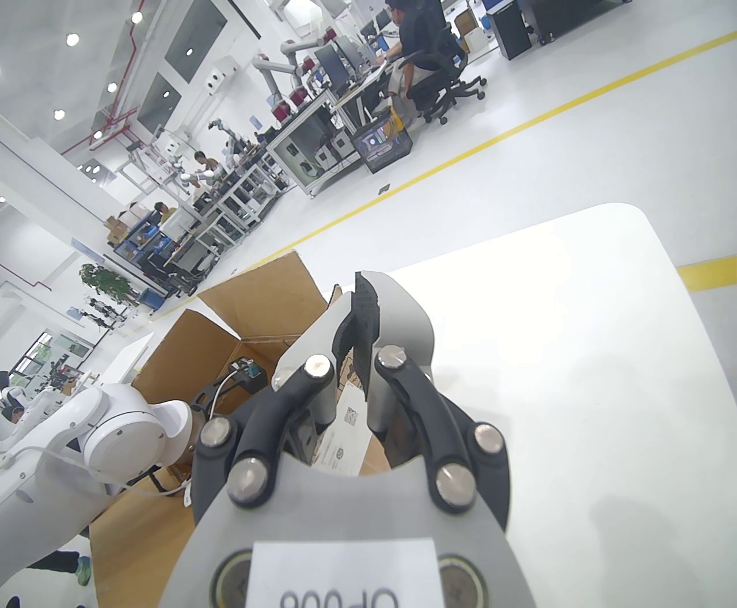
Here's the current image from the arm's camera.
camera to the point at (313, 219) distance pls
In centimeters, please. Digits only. 330.2
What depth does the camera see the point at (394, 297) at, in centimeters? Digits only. 10.9
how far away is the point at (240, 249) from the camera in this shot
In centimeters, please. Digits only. 483.2
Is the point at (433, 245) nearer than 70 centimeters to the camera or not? no
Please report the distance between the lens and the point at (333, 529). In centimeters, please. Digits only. 4.9
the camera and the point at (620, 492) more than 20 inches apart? no
